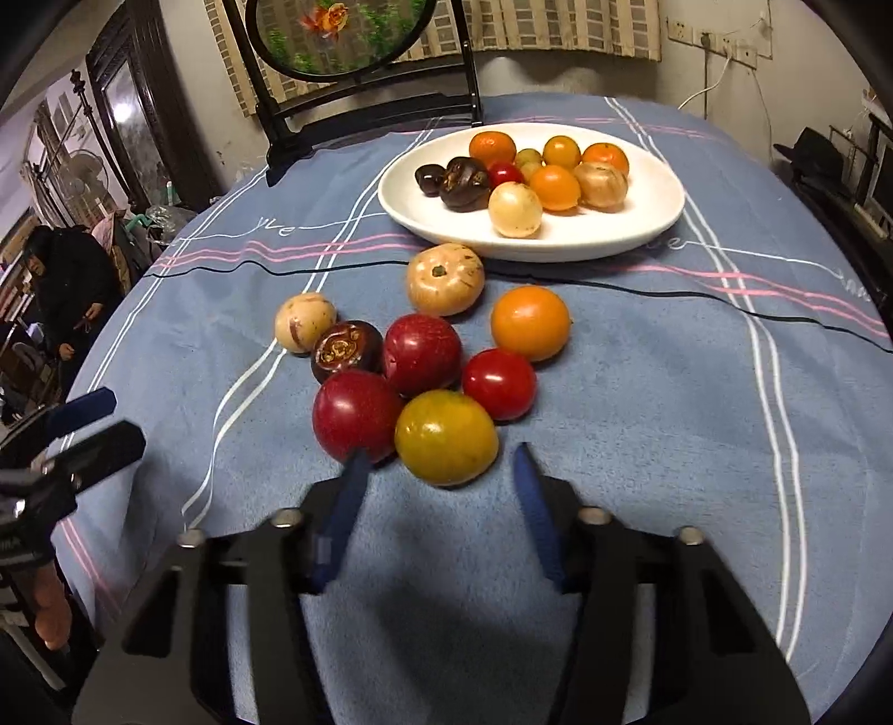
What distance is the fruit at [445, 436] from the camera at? ~12.2 cm
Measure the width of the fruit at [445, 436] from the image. ~3.7 cm
